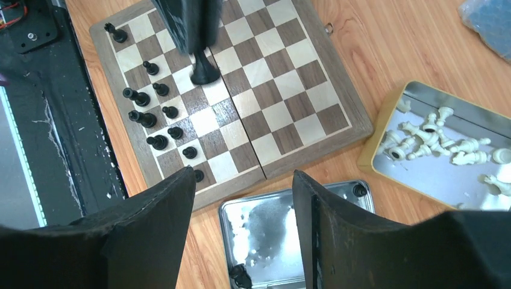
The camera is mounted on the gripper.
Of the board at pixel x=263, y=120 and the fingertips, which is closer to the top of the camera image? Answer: The board at pixel x=263, y=120
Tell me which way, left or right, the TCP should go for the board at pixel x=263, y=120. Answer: Right
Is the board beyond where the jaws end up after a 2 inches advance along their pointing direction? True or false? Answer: True
